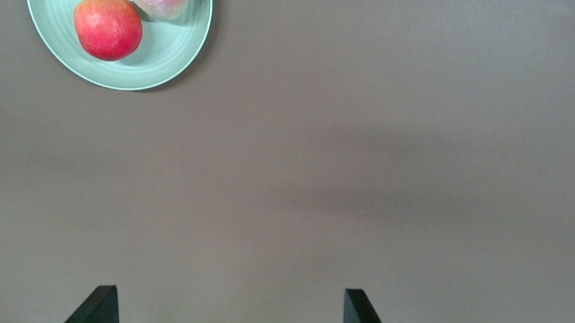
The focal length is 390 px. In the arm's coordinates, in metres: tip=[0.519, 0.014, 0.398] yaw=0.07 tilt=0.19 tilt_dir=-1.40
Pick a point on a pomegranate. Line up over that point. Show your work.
Pomegranate: pixel (109, 26)
Spot straight below the gripper: (243, 114)
Gap right in the picture ≈ -0.133 m
Gap up in the picture ≈ 0.117 m
Picture right, in the arm's axes = (cos(yaw), sin(yaw)) = (cos(0.07), sin(0.07)) = (0.998, 0.070)
Picture up, in the arm's axes = (-sin(yaw), cos(yaw)) = (-0.070, 0.998)
Move = gap right × picture right + gap up × picture up = -0.133 × (0.998, 0.070) + 0.117 × (-0.070, 0.998) = (-0.141, 0.107) m
New position = tip + move = (0.519, 0.014) + (-0.141, 0.107) = (0.378, 0.121) m
Distance to move = √((-0.141)² + 0.107²) = 0.177 m
Lined up already (within 0.02 m)? 0.177 ≥ 0.02, so no
